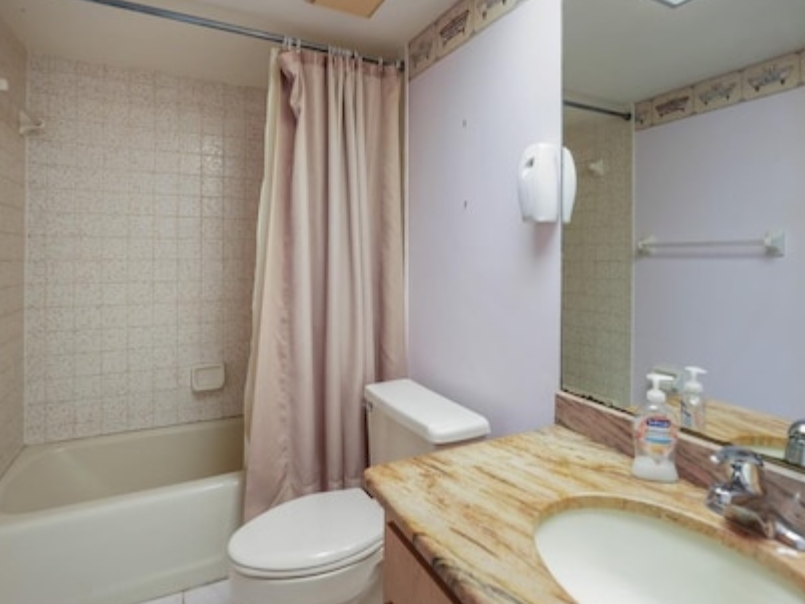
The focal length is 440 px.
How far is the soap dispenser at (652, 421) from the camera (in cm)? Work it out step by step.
Opposite edges: (655, 374), (655, 481)
Real size ~ 20.4 cm
Apparent size = 481 - 374 = 107 px
Distance = focal length * real size / apparent size = 440 * 20.4 / 107 = 83.9 cm
